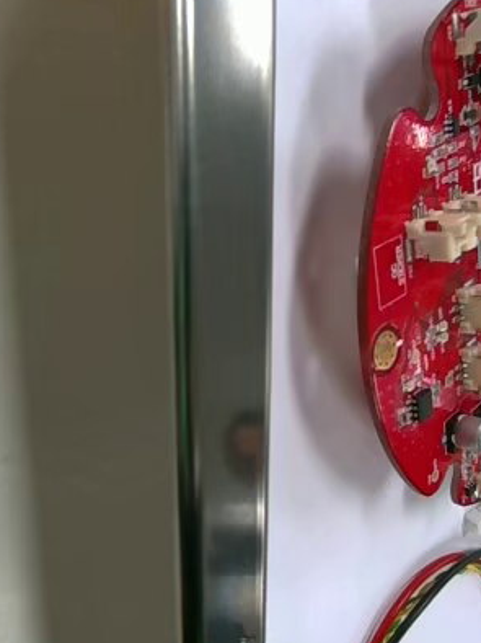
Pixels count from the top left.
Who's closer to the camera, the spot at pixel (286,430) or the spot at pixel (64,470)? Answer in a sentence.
From the camera's viewpoint, the closer of the spot at pixel (286,430) and the spot at pixel (64,470) is the spot at pixel (64,470).
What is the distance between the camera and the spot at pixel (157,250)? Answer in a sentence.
From where the picture was taken, the spot at pixel (157,250) is about 11.3 cm away.
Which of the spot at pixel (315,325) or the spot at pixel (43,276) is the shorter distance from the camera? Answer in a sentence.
Of the two, the spot at pixel (315,325) and the spot at pixel (43,276), the one nearest the camera is the spot at pixel (43,276).
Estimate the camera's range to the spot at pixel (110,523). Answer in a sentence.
From the lens, the spot at pixel (110,523) is about 11.6 cm away.
